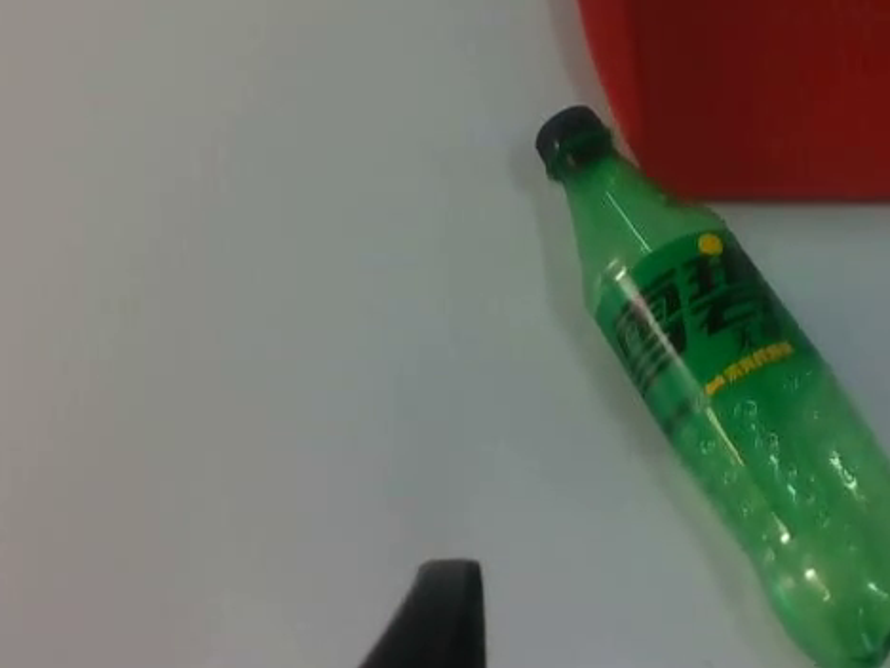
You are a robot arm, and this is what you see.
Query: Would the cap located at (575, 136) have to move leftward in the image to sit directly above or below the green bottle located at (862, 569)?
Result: No
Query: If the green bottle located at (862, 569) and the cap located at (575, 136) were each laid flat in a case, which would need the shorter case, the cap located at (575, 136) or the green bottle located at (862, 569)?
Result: The cap
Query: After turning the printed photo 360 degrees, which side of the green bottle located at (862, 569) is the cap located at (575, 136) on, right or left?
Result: Left
